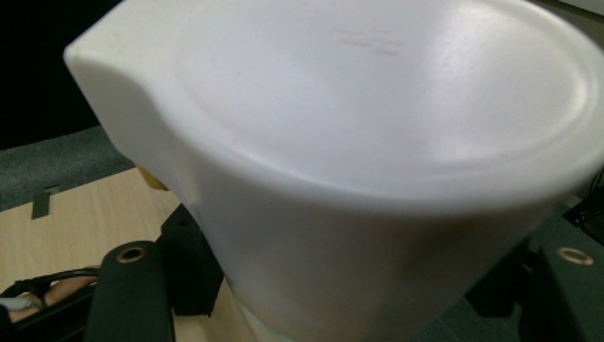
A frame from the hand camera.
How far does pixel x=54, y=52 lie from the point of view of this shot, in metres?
1.040 metres
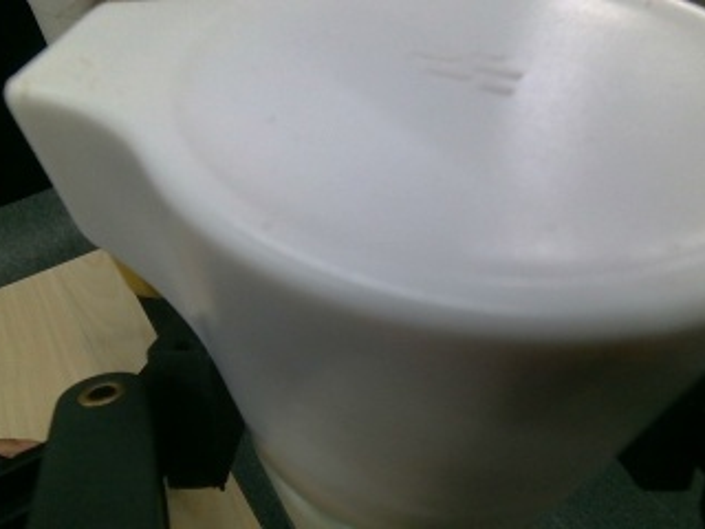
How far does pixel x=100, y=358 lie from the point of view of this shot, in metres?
0.371 metres
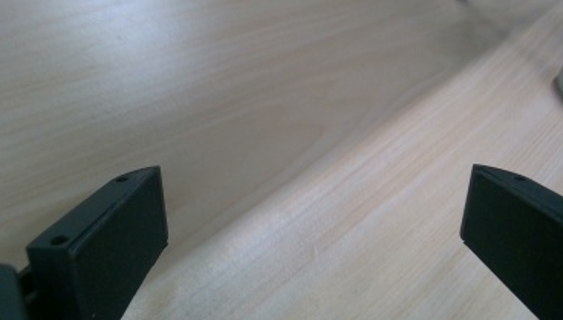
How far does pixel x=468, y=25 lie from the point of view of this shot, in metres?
0.244 metres
